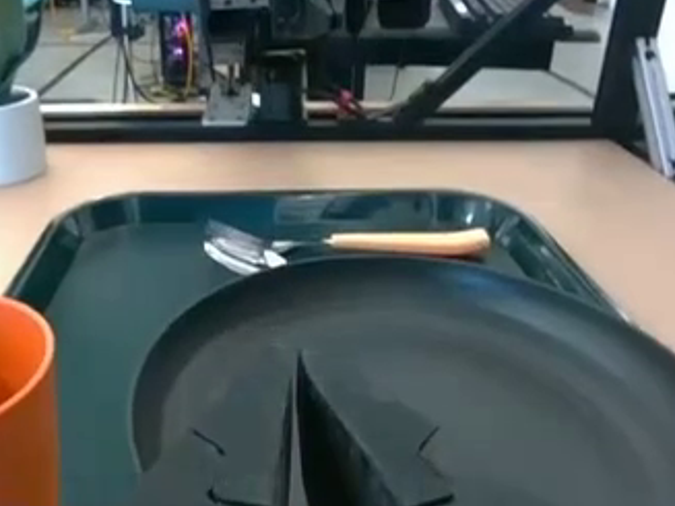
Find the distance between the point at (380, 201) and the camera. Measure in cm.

~53.1 cm.

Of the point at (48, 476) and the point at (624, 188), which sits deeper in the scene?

The point at (624, 188).

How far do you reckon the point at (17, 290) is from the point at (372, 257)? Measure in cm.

~21.5 cm.

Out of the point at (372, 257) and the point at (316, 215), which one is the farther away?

The point at (316, 215).

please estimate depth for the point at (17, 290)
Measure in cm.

~38.1 cm.

